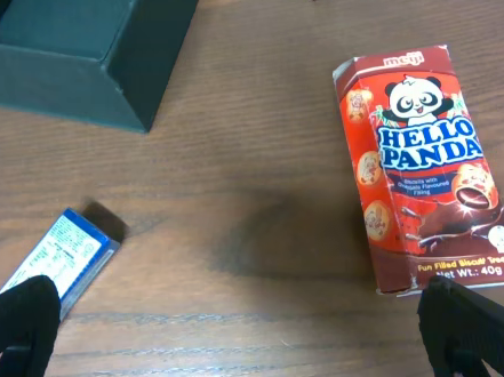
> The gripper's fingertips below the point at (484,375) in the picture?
no
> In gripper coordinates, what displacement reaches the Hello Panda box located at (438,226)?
right 102mm, down 34mm, forward 89mm
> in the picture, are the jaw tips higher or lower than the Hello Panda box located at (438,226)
lower
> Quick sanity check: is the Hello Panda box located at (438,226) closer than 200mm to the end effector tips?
yes
